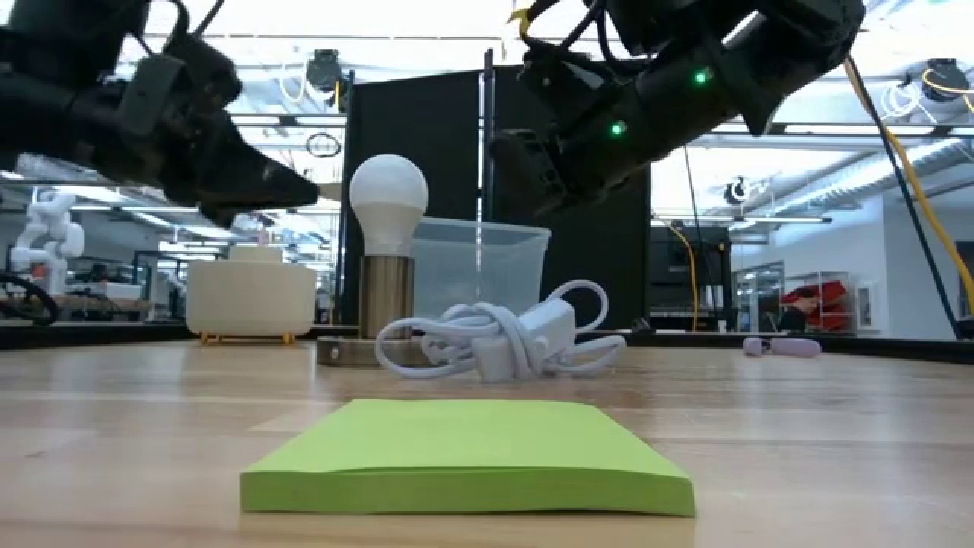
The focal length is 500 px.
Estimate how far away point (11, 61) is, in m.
0.32
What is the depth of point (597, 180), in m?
0.35
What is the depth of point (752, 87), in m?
0.29
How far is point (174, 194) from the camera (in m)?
0.36
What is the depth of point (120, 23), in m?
0.34
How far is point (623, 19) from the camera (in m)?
0.31
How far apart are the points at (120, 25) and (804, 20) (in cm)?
44.6
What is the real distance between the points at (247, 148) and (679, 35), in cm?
30.1
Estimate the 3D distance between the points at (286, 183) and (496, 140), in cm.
15.9
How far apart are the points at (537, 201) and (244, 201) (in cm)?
22.3
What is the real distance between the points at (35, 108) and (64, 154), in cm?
3.0
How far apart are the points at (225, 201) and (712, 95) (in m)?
0.34
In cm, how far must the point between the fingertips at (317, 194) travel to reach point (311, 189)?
1.0
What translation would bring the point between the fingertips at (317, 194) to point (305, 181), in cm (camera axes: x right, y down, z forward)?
-0.5, -0.7, -1.2
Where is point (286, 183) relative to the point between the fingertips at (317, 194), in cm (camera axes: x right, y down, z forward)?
-1.6, -0.5, -1.8
